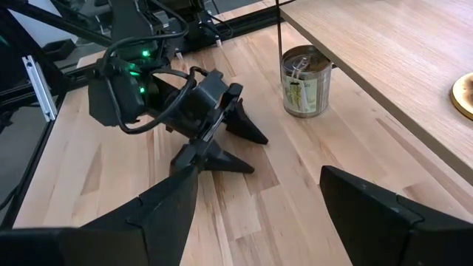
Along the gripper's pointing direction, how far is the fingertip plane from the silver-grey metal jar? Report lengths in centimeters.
26.9 cm forward.

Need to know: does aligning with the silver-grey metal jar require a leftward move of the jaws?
no

